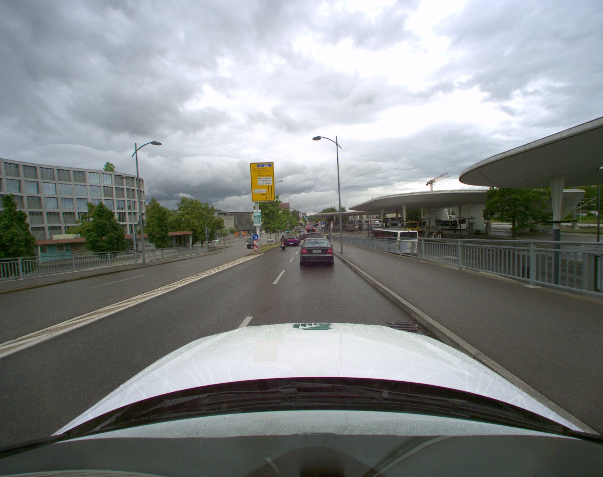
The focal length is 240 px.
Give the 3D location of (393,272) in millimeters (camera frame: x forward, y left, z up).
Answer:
(7774, -3080, -1127)

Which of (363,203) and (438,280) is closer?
(438,280)

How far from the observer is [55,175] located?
61593 millimetres

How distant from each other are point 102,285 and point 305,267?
801 centimetres

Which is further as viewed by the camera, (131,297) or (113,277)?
(113,277)

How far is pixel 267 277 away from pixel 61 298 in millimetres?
5960

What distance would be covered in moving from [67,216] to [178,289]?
263 ft

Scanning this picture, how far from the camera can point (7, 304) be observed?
6.78 metres

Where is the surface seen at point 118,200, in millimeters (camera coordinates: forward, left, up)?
(71516, 54168, 11026)

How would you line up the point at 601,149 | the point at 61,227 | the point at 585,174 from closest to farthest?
the point at 601,149 < the point at 585,174 < the point at 61,227

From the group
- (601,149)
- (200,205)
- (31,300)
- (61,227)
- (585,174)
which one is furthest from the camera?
(61,227)

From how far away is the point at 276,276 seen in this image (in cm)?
881

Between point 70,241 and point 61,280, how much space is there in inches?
1208

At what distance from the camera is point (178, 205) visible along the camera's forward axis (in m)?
51.6

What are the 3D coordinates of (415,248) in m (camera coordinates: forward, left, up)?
(10.69, -5.27, -0.45)

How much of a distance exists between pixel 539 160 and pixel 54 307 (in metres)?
19.2

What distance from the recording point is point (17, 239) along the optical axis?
38.2 ft

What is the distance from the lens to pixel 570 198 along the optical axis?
3931 cm

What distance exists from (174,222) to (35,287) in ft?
159

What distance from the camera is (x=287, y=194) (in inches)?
905

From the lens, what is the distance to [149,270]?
46.1 ft

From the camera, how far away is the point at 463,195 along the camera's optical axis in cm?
2977

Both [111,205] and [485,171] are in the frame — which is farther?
[111,205]
